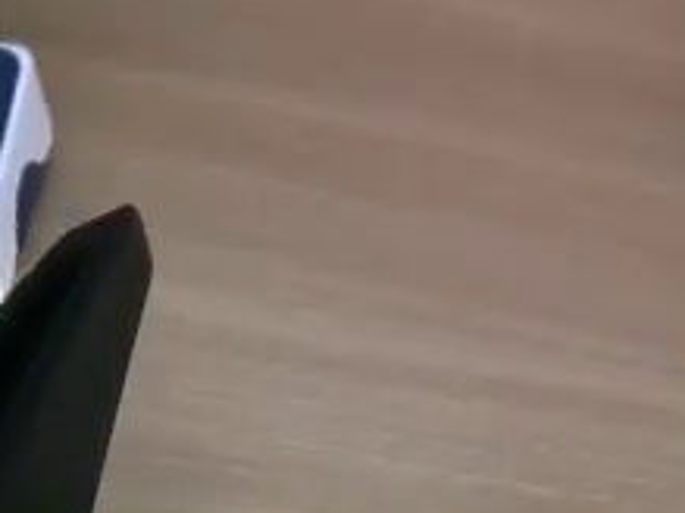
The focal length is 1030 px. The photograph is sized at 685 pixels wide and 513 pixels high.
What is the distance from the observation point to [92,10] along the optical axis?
0.596m

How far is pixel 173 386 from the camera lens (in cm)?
49.0

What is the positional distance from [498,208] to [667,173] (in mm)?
110

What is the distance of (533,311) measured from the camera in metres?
0.532

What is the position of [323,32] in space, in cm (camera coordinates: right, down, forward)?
(-0.9, -13.3, 61.1)

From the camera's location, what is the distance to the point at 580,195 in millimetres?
574

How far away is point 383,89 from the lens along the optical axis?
0.594 meters

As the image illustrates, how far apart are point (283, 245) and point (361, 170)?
2.60 inches

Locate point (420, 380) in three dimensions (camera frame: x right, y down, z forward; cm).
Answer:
(4.1, 6.1, 50.7)

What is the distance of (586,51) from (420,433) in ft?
0.920

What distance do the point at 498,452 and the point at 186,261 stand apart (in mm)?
183

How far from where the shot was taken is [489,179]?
1.879ft

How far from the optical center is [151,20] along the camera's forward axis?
1.962 ft

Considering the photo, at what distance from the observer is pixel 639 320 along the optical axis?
0.537m

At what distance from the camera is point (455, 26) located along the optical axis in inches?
24.61

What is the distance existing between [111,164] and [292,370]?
0.148 metres

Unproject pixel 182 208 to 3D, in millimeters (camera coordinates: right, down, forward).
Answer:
(-80, -25, 539)

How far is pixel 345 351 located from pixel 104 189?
150 millimetres
